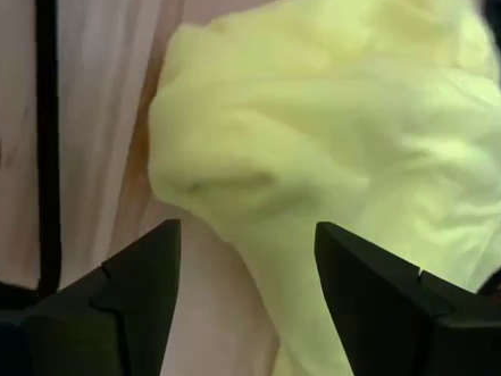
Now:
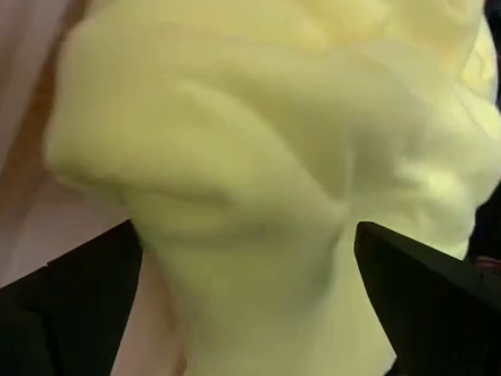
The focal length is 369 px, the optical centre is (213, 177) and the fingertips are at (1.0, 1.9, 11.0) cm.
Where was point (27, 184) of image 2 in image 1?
[136, 210]
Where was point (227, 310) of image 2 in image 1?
[290, 274]
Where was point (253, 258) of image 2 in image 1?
[298, 229]
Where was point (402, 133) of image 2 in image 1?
[393, 118]
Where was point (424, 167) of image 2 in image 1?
[429, 139]
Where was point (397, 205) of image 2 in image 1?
[413, 172]
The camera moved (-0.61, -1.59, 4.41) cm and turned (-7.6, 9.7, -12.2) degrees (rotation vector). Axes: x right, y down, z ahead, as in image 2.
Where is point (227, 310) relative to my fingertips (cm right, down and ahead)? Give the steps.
Match in image 1: (290, 274)
Lens distortion: small
With the camera's turn undone = (290, 274) rotated by (7.6, -9.7, 12.2) degrees = (210, 229)
Disparity in y = 229 − 310 = -81 px
Pixels from centre = 229 − 177 = 52 px
Depth = (focal length × move down − pixels from centre × move ahead) / disparity = (369 × (-1.59) − 52 × 4.41) / (-81) = (-586.71 − 229.32) / (-81) = -816.03 / (-81) = 10.1 cm
Right of the camera = (x − centre x) × depth / focal length = (227 − 213) × 10.1 / 369 = 0.4 cm
Down from the camera = (y − centre y) × depth / focal length = (310 − 177) × 10.1 / 369 = 3.6 cm
Offset = (right, down, depth) − fingertips = (0.4, 3.6, 10.1) − (1.0, 1.9, 11.0) = (-0.6, 1.7, -0.9) cm
Between the fingers? maybe
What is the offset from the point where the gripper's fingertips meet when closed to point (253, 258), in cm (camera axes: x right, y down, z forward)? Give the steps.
Match in image 1: (298, 229)
Lens distortion: small
With the camera's turn undone = (298, 229) rotated by (7.6, -9.7, 12.2) degrees = (227, 189)
Disparity in y = 189 − 258 = -69 px
Pixels from centre = 189 − 177 = 12 px
Depth = (focal length × move down − pixels from centre × move ahead) / disparity = (369 × (-1.59) − 12 × 4.41) / (-69) = (-586.71 − 52.92) / (-69) = -639.63 / (-69) = 9.3 cm
Right of the camera = (x − centre x) × depth / focal length = (253 − 213) × 9.3 / 369 = 1.0 cm
Down from the camera = (y − centre y) × depth / focal length = (258 − 177) × 9.3 / 369 = 2.0 cm
Offset = (right, down, depth) − fingertips = (1.0, 2.0, 9.3) − (1.0, 1.9, 11.0) = (0.0, 0.1, -1.7) cm
Between the fingers? yes
